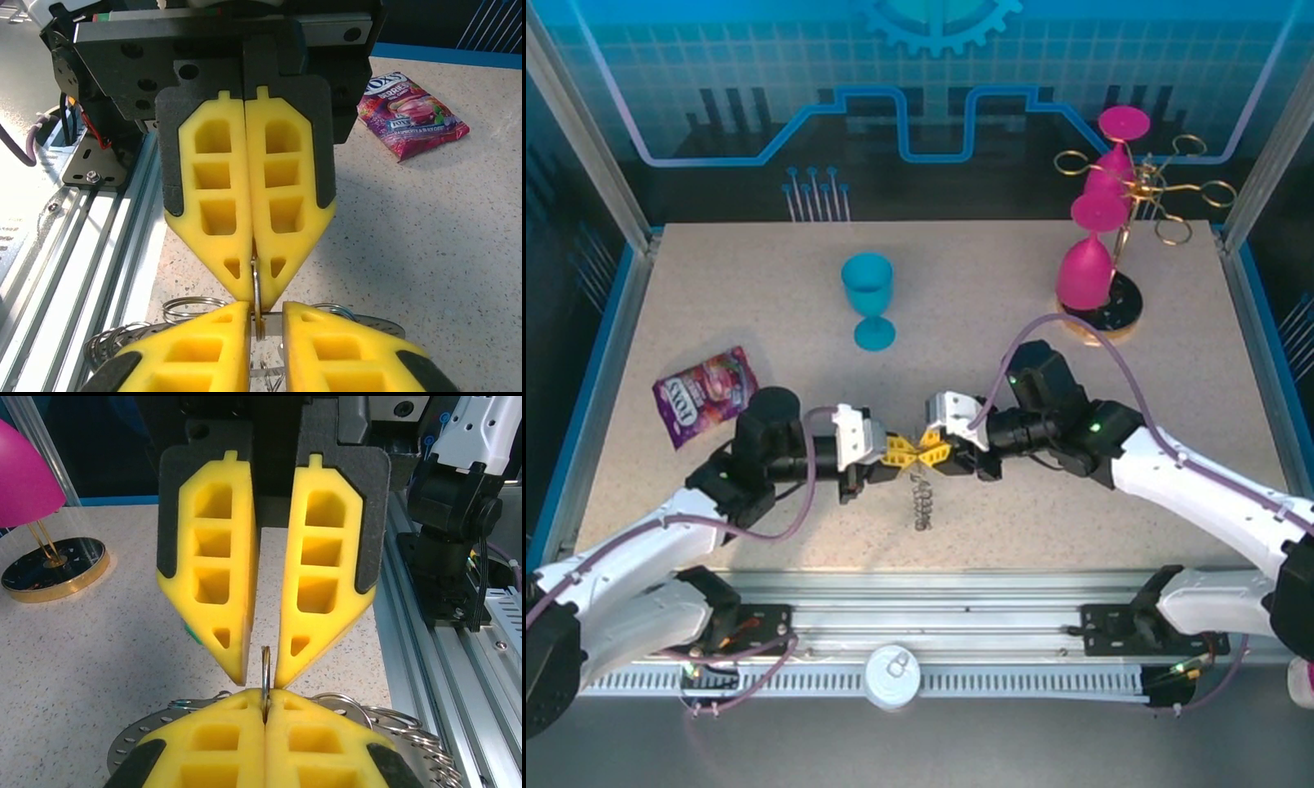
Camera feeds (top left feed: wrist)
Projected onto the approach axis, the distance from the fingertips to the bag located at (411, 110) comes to 37.4 centimetres.
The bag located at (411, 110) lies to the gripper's right.
